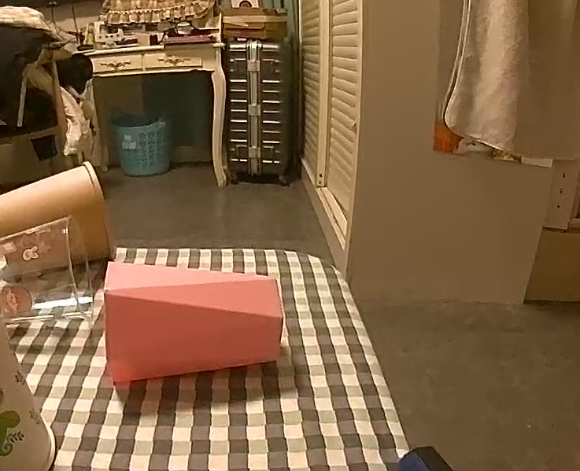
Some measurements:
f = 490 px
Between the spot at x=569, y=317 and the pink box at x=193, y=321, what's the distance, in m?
Around 1.55 m, point to point.
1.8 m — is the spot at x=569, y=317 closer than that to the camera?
yes
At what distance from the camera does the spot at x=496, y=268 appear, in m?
Its depth is about 1.38 m.
